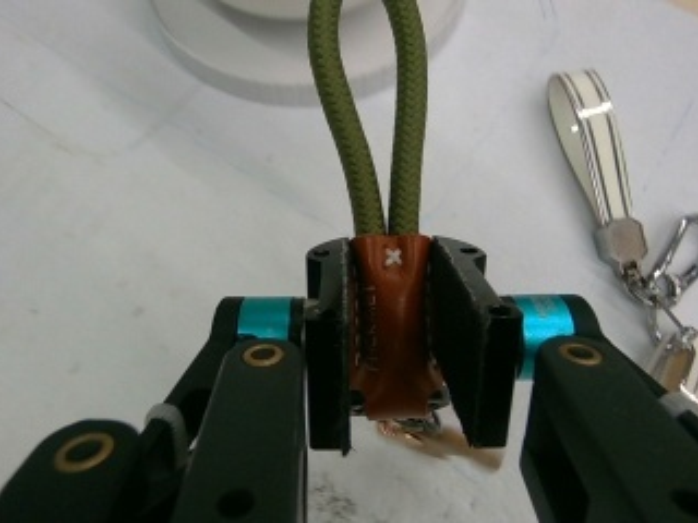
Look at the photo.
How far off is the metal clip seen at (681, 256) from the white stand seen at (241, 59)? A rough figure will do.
21 cm
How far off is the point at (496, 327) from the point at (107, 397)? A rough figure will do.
16 cm
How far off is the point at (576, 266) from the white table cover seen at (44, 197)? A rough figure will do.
23 cm
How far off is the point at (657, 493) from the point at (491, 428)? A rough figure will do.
4 cm
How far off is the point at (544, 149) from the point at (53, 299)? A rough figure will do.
22 cm
